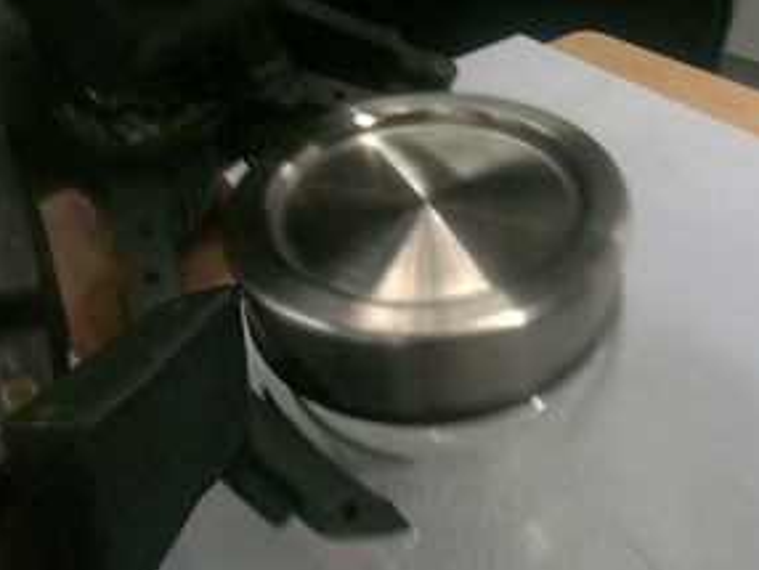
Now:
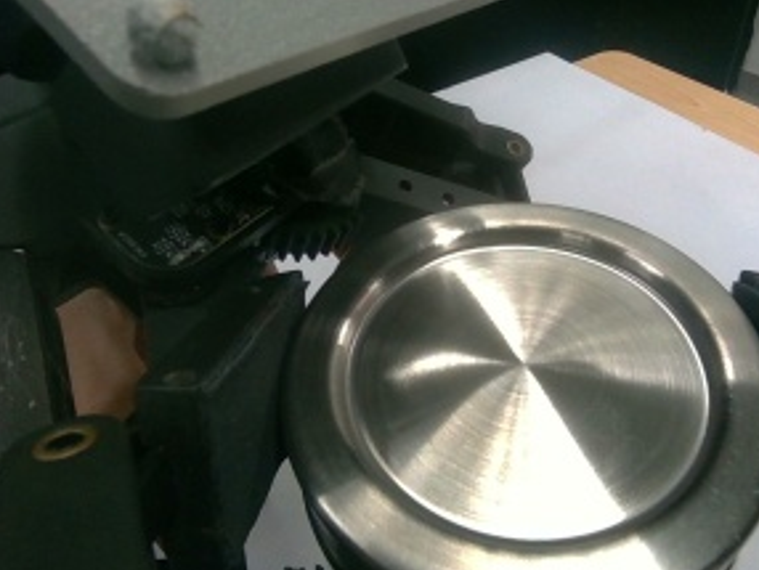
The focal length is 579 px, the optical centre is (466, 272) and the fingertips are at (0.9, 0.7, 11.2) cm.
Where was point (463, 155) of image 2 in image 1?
[395, 75]
